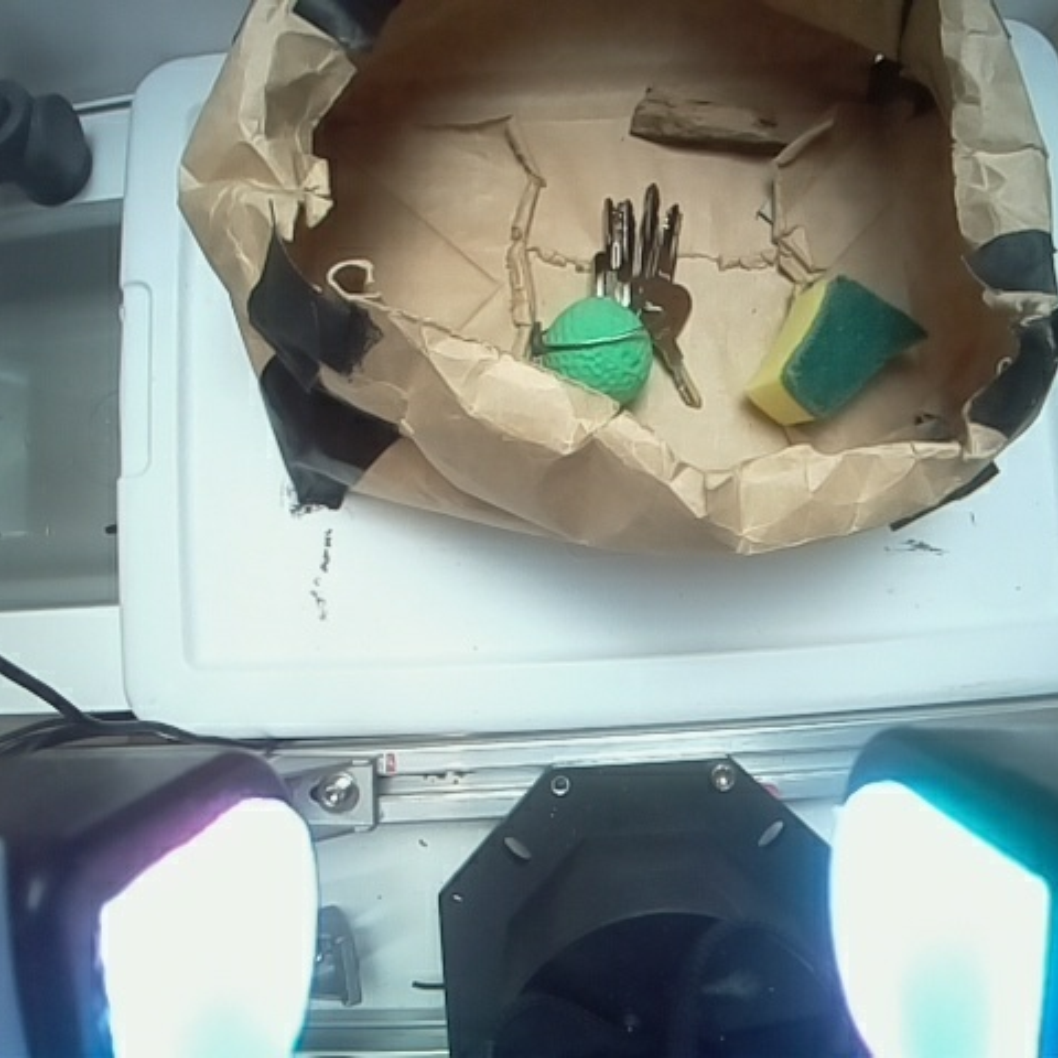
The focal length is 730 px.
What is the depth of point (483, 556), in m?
0.282
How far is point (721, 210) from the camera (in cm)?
29.8
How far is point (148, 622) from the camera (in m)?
0.277
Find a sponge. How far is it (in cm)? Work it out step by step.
Position in the image: (840, 331)
Edge pixels: (758, 404), (880, 299)
Size in the image = √((880 − 758)² + (404 − 299)²) = 161 px
Real size ≈ 5.8 cm
Distance = focal length × real size / size in the image = 730 × 5.8 / 161 = 26.3 cm
